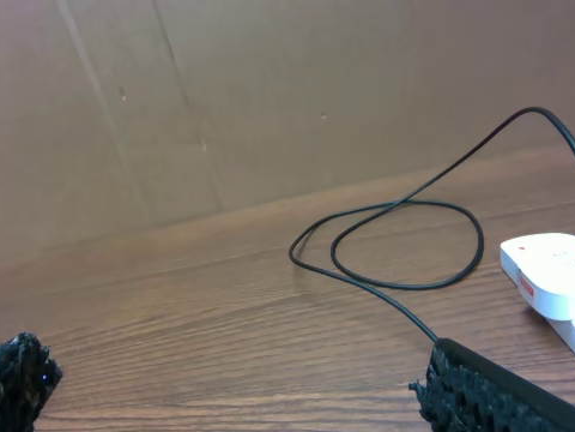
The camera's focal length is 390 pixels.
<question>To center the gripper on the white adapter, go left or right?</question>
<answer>right</answer>
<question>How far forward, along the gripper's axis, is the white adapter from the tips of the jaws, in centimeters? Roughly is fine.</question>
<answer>14</answer>
